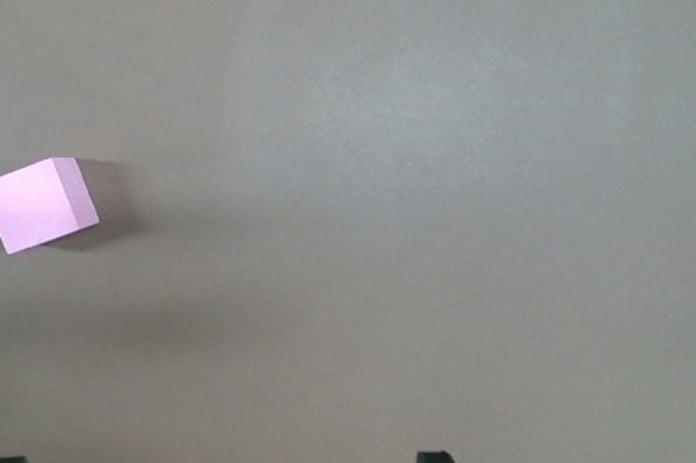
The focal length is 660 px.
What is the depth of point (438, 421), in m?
0.573
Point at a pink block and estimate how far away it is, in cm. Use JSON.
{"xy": [39, 202], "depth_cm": 50.3}
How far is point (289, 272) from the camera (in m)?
0.564
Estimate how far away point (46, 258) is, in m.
0.570
